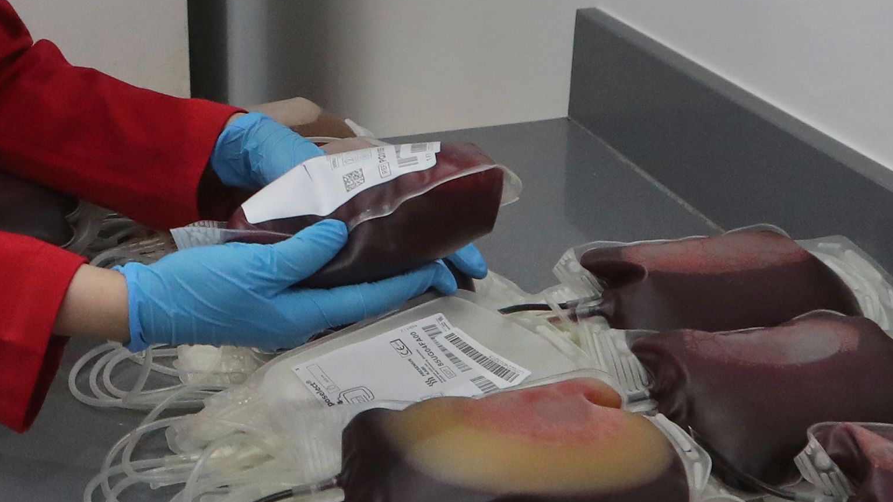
estimated 3D distance, the point at column 79, row 110 to the blue latex glove at column 258, row 294	298 millimetres.
distance camera to the blue latex glove at column 258, row 294	805 millimetres.
depth at the point at column 783, row 11	999 millimetres.
camera-to-point at column 79, row 110 distance	1050 millimetres.
sensor-to-point at column 809, row 7 distance	973 millimetres.
